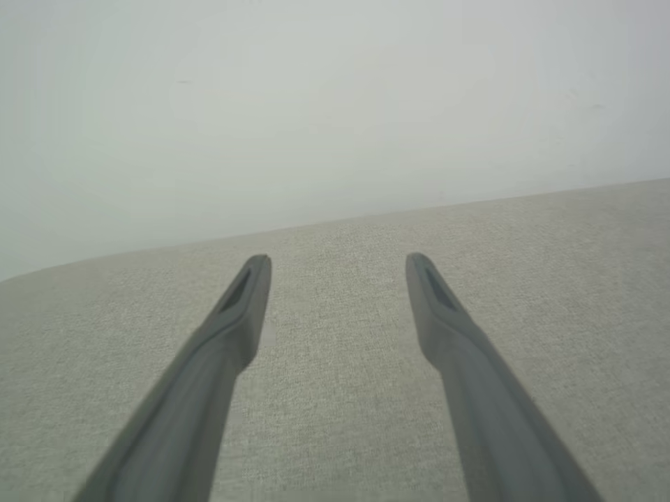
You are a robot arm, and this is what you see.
distance from camera to the spot at pixel (277, 79) = 19 in.
distance from camera to the spot at pixel (423, 54) = 19 in.
distance from camera to the spot at pixel (283, 219) = 23 in.
distance from camera to the spot at pixel (578, 376) = 8 in.
distance from camera to the spot at pixel (340, 421) = 8 in.
distance from camera to the spot at pixel (412, 171) = 23 in.
